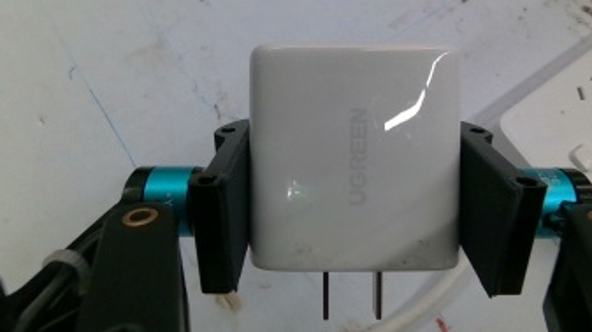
gripper aperture needed for the white wall charger near (x=353, y=106)? I need it in cm. Roughly is fine. Answer in JSON.
=> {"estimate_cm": 5}
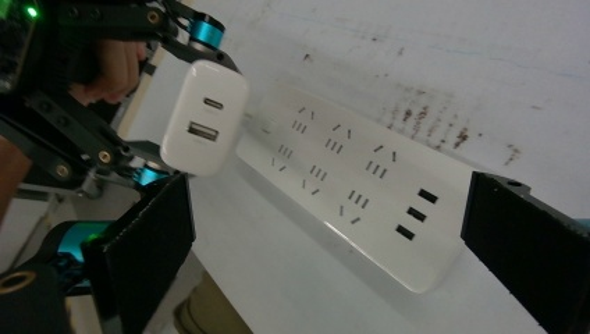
gripper aperture needed for the small white boxy charger plug? I need it in cm. Roughly is fine. Answer in JSON.
=> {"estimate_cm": 3}
